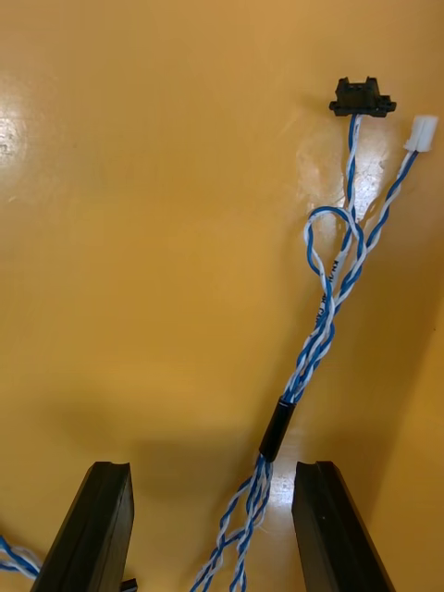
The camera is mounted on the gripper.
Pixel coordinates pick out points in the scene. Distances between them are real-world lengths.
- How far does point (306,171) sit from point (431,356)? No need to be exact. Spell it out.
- Three inches.
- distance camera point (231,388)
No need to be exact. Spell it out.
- Four inches.
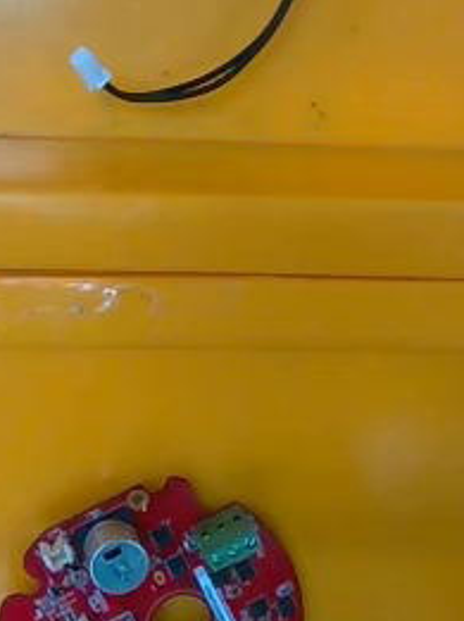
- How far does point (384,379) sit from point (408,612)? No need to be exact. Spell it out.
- Three inches.
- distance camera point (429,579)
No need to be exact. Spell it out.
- Eleven inches.
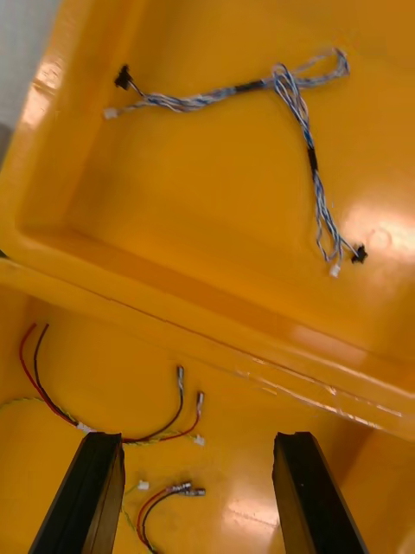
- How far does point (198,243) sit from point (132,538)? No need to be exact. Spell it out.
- Ten inches.
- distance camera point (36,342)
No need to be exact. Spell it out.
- Ten inches.
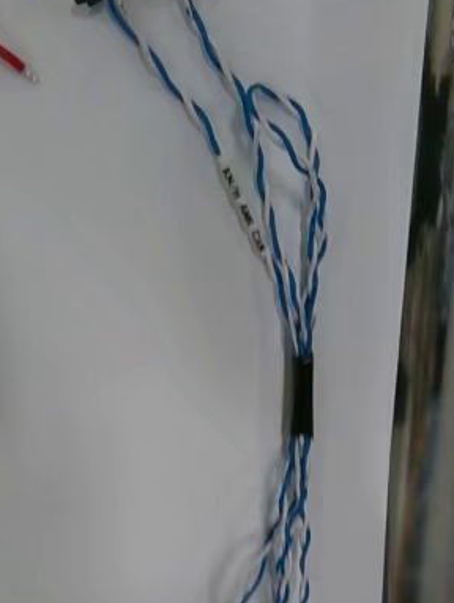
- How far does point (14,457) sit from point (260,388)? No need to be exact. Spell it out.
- Two inches.
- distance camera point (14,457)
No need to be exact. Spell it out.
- Five inches.
